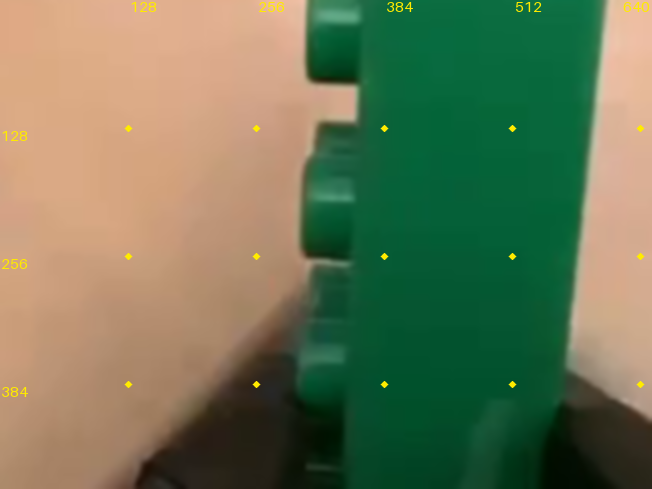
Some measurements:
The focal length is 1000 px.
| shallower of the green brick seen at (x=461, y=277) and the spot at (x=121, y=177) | green brick seen at (x=461, y=277) |
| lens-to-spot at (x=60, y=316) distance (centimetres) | 32 |
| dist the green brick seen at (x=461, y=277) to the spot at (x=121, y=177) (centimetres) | 24 |
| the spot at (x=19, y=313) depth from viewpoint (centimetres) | 32 |
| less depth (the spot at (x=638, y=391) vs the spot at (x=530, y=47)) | spot at (x=530, y=47) |
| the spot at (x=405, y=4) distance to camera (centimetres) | 8 |
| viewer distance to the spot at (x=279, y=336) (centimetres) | 31 |
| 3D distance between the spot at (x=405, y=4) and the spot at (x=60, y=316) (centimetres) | 26 |
